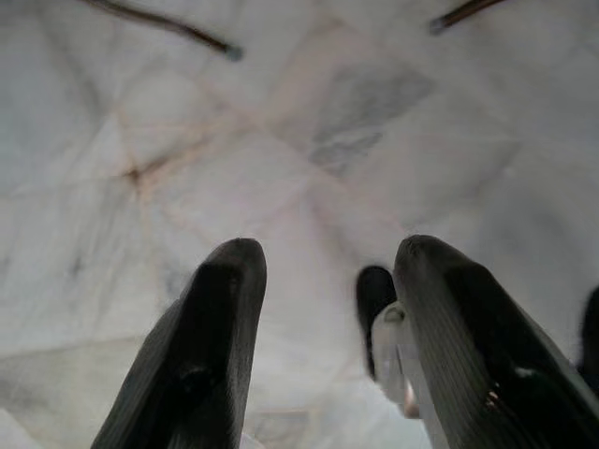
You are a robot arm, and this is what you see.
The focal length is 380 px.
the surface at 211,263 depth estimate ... 7.8 cm.
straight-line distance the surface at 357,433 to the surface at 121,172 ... 67.0 cm.
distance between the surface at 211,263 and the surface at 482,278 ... 5.3 cm.
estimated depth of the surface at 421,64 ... 77.0 cm.
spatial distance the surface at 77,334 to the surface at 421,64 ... 87.4 cm.
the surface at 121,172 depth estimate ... 77.9 cm.
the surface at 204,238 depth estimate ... 72.2 cm.
